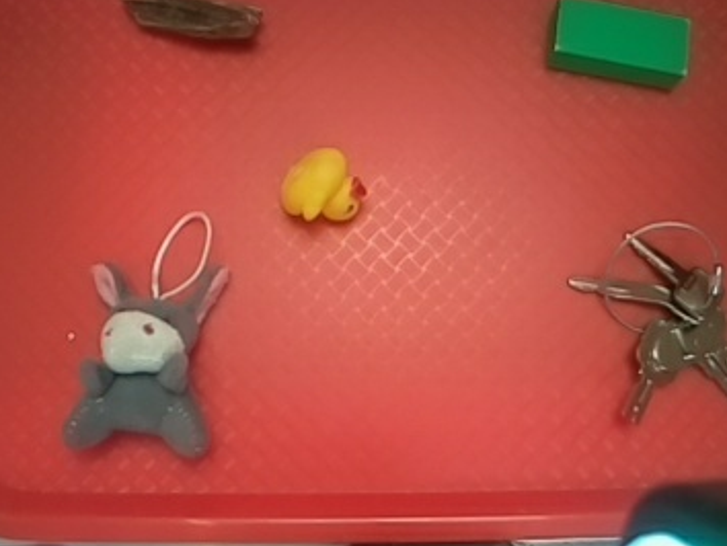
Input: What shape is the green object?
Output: A rectangular block
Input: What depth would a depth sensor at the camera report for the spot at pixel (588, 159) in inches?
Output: About 12.0 inches
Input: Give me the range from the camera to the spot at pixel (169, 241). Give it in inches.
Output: About 11.7 inches
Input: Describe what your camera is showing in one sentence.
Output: A red textured tray holds a yellow rubber duck lying on its side, a grey plush animal with a white loop, a bunch of keys on a ring, a green block and a brown piece of what looks like wood or bark.
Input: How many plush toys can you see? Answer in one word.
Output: One
